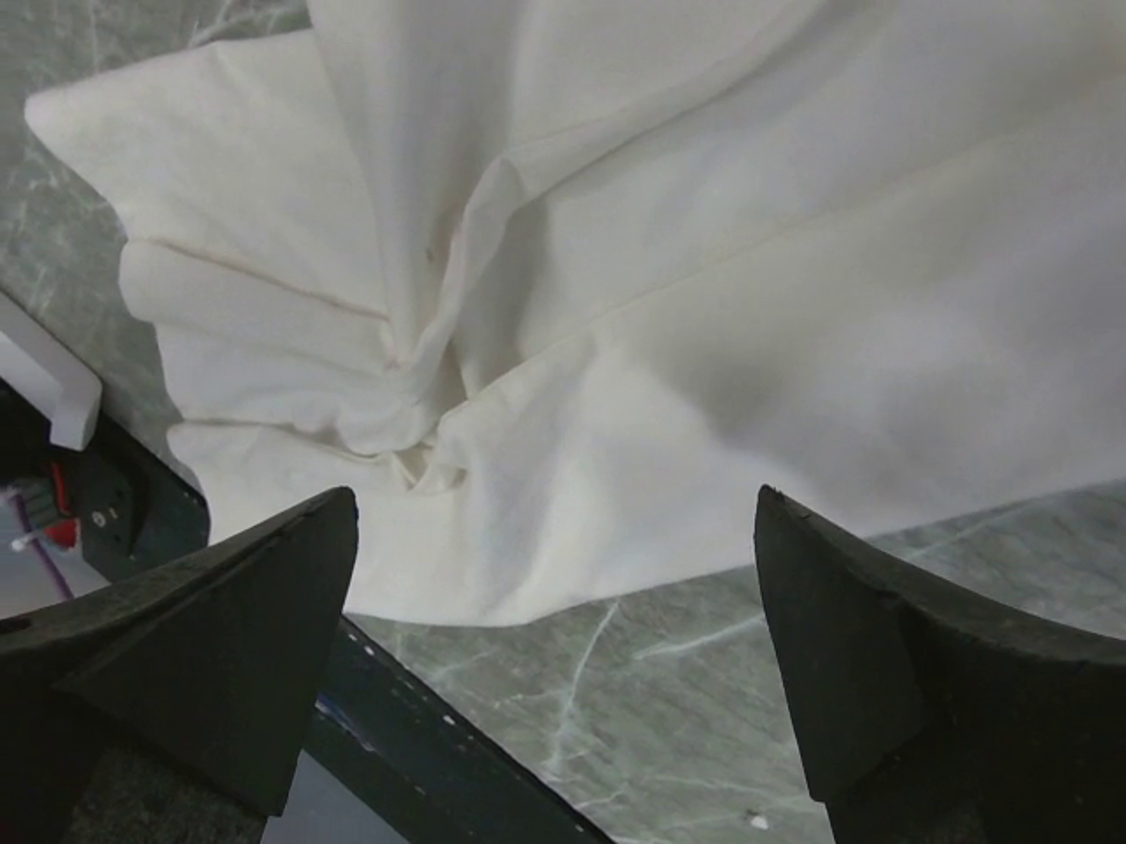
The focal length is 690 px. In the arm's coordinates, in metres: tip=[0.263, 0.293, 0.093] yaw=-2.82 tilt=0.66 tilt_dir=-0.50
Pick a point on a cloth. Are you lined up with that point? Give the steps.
Cloth: pixel (546, 273)
Going straight down, the gripper lands at: (679, 391)
Gap right in the image ≈ -0.045 m
Gap up in the image ≈ 0.032 m
Image right, in the arm's axes = (cos(yaw), sin(yaw)) = (cos(-2.82), sin(-2.82)) = (-0.949, -0.316)
Image up, in the arm's axes = (-sin(yaw), cos(yaw)) = (0.316, -0.949)
Move = gap right * image right + gap up * image up = -0.045 * (-0.949, -0.316) + 0.032 * (0.316, -0.949) = (0.053, -0.016) m
Target = tip + move = (0.263, 0.293) + (0.053, -0.016) = (0.316, 0.277) m
Length of the move = sqrt(0.053^2 + (-0.016)^2) = 0.055 m
Lined up (within 0.02 m)? 0.055 >= 0.02, so no
